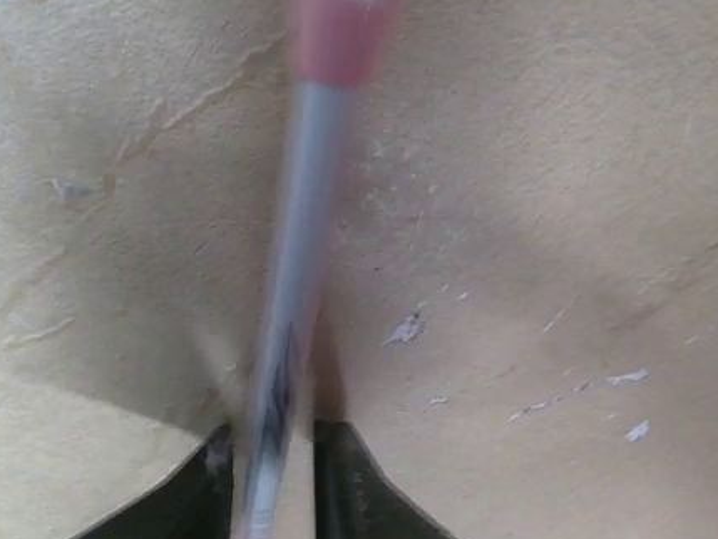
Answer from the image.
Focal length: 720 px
Which is the closer of the two, the surface at (608, 0) or the surface at (692, 499)?
surface at (608, 0)
Which is the closer of the two, the surface at (479, 206) or the surface at (620, 501)?
surface at (479, 206)
Which is the closer of the two, the surface at (129, 47) or the surface at (698, 141)?
surface at (129, 47)
More than 300 millimeters between the camera and the surface at (184, 144)? Write 1 for yes and 0 for no.
0
